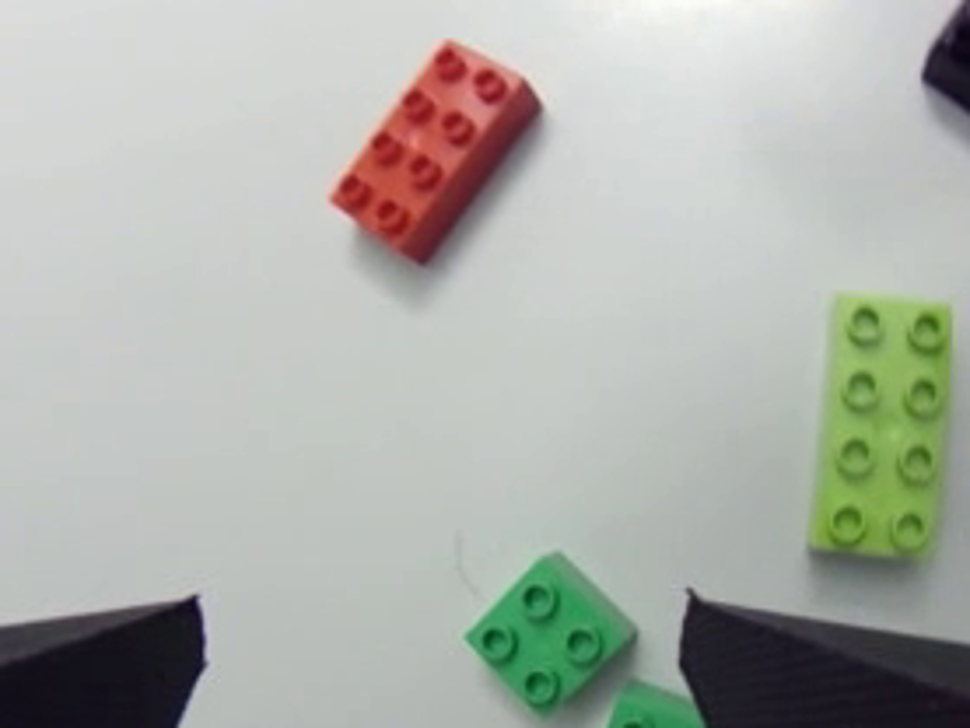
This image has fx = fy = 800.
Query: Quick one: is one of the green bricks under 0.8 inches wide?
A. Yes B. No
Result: B. No
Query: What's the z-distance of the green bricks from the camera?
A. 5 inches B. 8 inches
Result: B. 8 inches
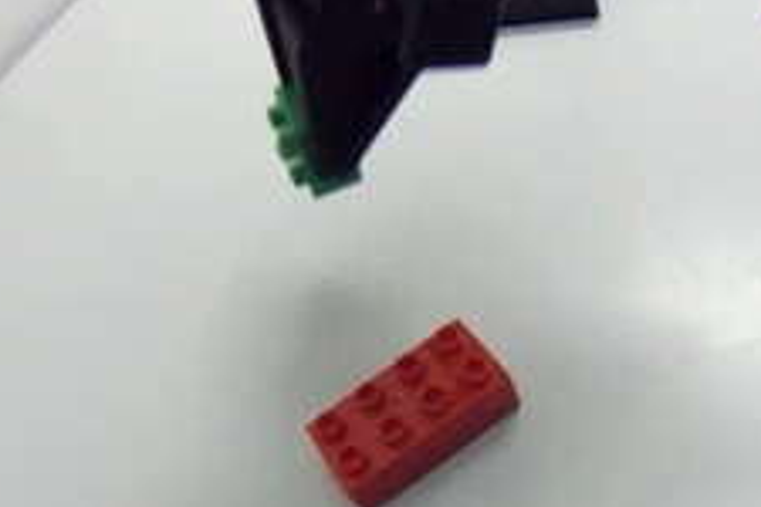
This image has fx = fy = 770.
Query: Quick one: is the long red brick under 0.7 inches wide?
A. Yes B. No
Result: B. No
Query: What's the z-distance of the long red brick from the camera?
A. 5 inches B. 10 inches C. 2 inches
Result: B. 10 inches
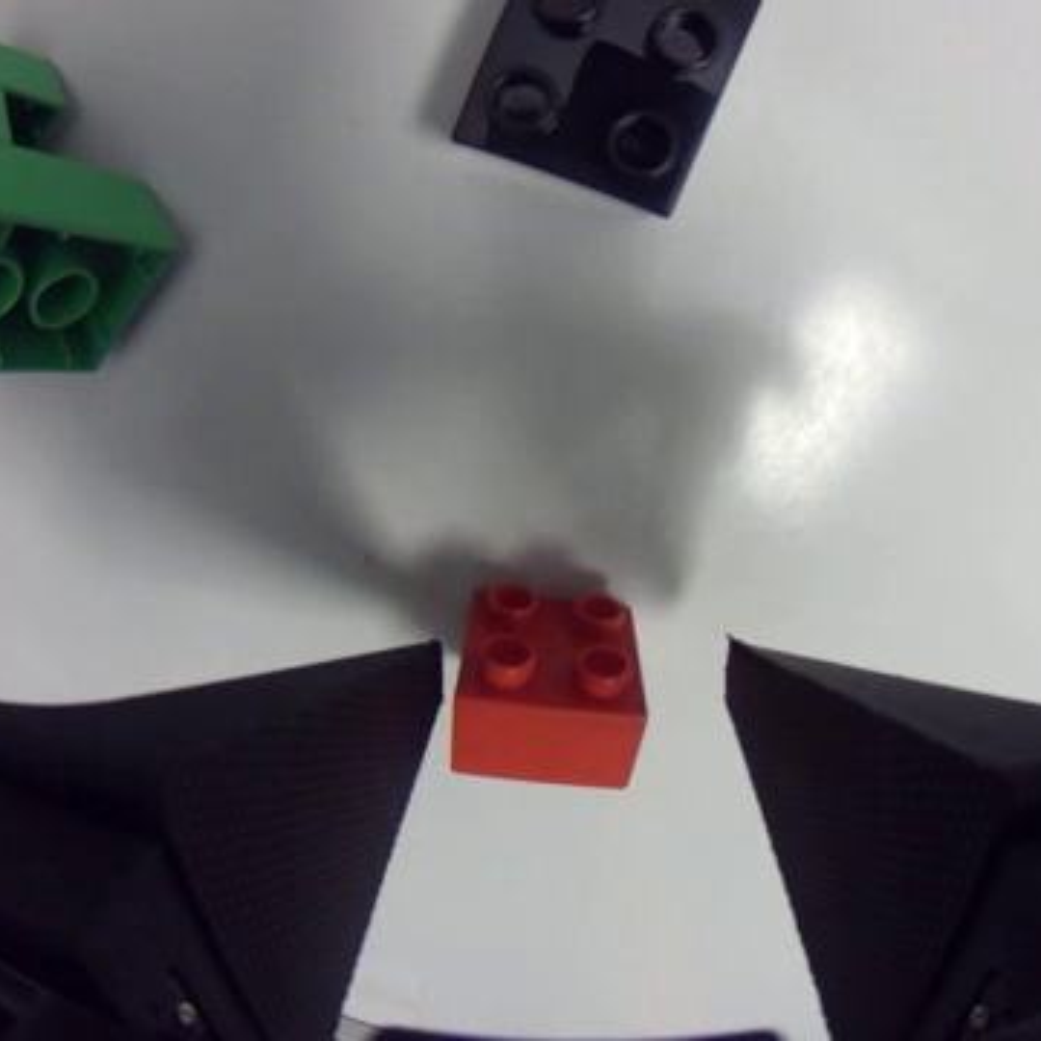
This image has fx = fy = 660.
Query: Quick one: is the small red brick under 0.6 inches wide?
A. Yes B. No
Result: B. No
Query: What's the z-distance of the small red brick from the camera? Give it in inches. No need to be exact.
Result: 4 inches
